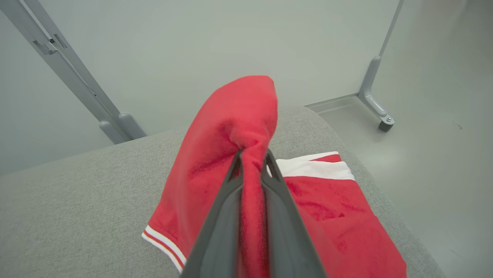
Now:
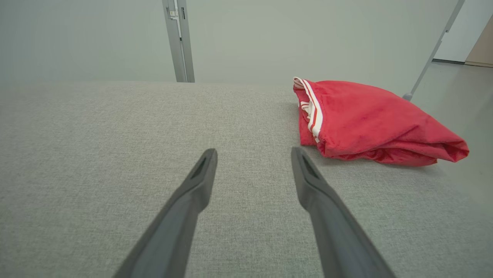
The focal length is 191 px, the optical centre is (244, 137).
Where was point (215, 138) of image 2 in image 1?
out of view
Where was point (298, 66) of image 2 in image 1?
[235, 63]
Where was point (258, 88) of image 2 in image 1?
[169, 150]
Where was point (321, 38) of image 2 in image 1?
[253, 24]
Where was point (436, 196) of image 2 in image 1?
out of view
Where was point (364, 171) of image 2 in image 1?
out of view
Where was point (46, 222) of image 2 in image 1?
out of view
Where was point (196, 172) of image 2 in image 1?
on the gripper
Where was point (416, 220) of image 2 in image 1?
out of view
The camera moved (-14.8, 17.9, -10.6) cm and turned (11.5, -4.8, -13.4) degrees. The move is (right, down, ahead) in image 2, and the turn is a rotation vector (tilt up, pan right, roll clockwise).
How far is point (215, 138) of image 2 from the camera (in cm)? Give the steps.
Same point in image 1: out of view, so can't triangulate
Estimated depth ≈ 27.4 cm
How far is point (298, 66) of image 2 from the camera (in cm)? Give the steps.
Same point in image 1: (235, 63)
Lens distortion: small
Corrected for the turn = (235, 63) rotated by (-11.5, 4.8, 13.4) degrees = (263, 106)
Shift in y = 106 − 66 = 40 px
Pixels from centre = 106 − 137 = -31 px
Depth = (focal length × move down − pixels from centre × move ahead) ÷ shift = (191 × 17.9 − (-31) × (-10.6)) ÷ 40 = (3418.9 − 328.6) ÷ 40 = 3090.3 ÷ 40 = 77.3 cm
